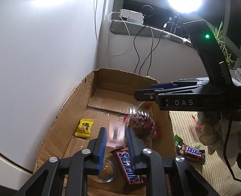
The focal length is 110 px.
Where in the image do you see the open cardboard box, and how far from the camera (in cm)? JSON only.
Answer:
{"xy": [69, 109], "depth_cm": 16.7}

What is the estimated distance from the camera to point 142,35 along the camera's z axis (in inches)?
19.67

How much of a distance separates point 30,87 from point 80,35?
23.6 centimetres

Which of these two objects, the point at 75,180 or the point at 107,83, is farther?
the point at 107,83

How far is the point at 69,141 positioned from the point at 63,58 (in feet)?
0.600

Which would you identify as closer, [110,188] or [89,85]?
[110,188]

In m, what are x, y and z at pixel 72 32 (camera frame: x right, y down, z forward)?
(-0.121, -0.172, 0.227)

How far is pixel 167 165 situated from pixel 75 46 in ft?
1.068

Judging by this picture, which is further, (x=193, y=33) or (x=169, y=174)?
(x=193, y=33)

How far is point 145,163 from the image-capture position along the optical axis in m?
0.070

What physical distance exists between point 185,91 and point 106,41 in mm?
545

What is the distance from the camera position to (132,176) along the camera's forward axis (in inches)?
4.80

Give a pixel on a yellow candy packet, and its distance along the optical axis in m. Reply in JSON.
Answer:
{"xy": [85, 128], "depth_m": 0.185}

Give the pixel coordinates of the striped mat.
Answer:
[207,176]

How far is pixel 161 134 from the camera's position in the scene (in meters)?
0.178

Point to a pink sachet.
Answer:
(117,135)

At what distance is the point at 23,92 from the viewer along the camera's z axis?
10.9 cm

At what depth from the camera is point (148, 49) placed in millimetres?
546

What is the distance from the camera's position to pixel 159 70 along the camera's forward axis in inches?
24.20

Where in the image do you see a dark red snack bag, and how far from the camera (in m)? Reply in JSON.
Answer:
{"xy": [140, 125], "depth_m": 0.186}

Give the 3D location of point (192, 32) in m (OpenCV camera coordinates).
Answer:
(0.079, -0.072, 0.084)

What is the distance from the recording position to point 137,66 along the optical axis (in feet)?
2.026
